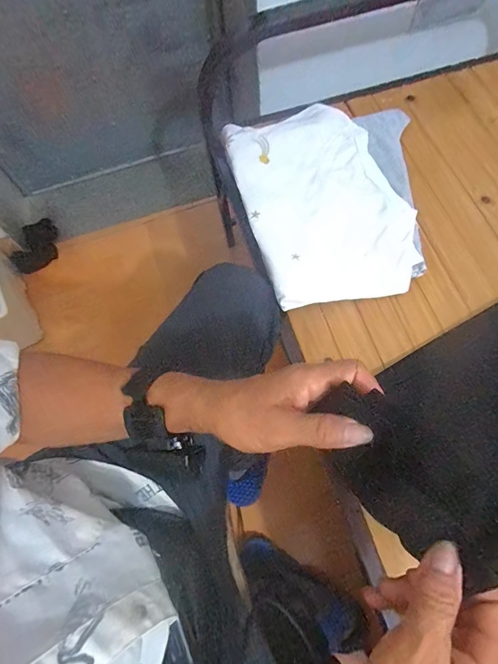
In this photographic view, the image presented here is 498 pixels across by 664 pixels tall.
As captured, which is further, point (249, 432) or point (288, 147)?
point (288, 147)

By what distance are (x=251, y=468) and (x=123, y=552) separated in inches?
18.27

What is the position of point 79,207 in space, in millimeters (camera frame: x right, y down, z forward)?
(-513, -375, 1123)

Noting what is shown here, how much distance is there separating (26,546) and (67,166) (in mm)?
1116

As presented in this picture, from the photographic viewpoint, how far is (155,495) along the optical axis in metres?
0.426

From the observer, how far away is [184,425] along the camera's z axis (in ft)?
1.006

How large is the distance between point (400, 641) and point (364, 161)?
614 millimetres

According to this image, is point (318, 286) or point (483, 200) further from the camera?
point (483, 200)

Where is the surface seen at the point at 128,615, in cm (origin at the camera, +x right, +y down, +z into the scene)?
(-8.6, 20.1, 26.3)

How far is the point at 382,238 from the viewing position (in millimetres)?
543

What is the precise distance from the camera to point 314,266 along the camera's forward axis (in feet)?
1.751

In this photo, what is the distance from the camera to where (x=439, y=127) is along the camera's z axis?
0.664 m

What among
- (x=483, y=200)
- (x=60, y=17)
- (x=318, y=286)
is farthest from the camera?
(x=60, y=17)

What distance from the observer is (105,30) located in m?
0.854

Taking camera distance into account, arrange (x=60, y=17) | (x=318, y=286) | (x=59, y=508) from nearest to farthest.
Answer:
(x=59, y=508), (x=318, y=286), (x=60, y=17)

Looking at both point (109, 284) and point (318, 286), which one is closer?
point (318, 286)

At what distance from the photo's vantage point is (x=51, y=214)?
1102 mm

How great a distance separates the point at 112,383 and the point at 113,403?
0.017 meters

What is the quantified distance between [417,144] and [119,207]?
0.847 meters

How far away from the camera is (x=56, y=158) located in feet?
3.512

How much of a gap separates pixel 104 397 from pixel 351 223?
426mm

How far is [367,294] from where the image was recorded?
1.763 feet

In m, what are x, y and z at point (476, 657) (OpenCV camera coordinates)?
(0.127, 0.182, 0.208)
